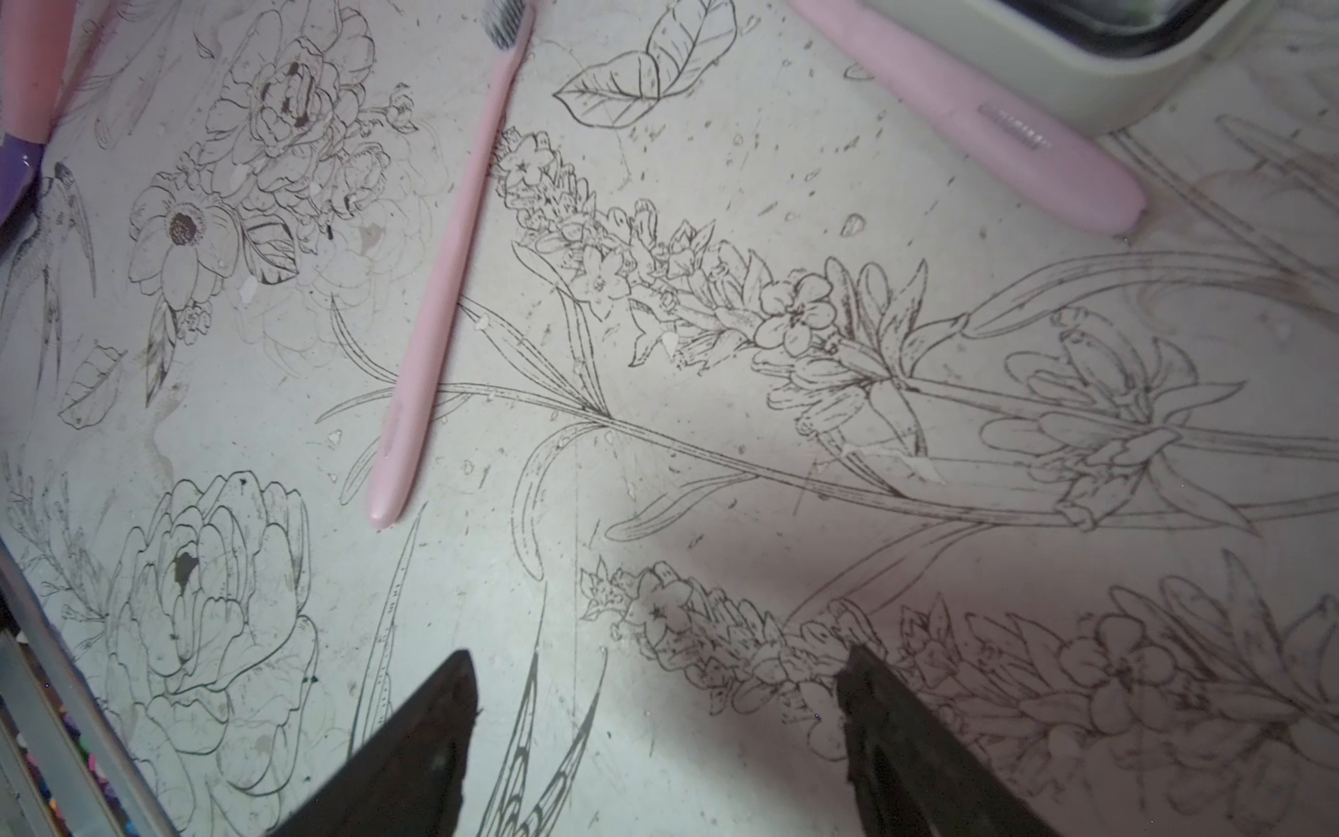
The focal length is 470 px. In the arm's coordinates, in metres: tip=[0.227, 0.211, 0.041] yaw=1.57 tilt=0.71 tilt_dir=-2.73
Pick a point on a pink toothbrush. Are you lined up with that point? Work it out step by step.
Pink toothbrush: pixel (1029, 149)
Going straight down, the gripper lands at: (701, 636)
Error right in the image: about 0.085 m
Error up in the image: about 0.113 m
Image right, in the arm's axes = (cos(yaw), sin(yaw)) = (cos(1.57), sin(1.57)) = (0.001, 1.000)
Image up, in the arm's axes = (-sin(yaw), cos(yaw)) = (-1.000, 0.001)
Move = error right * image right + error up * image up = 0.085 * (0.001, 1.000) + 0.113 * (-1.000, 0.001) = (-0.113, 0.085) m
Target = tip + move = (0.227, 0.211) + (-0.113, 0.085) = (0.114, 0.296) m
Length of the move = sqrt((-0.113)^2 + 0.085^2) = 0.141 m
Lined up (within 0.02 m)? 0.141 >= 0.02, so no
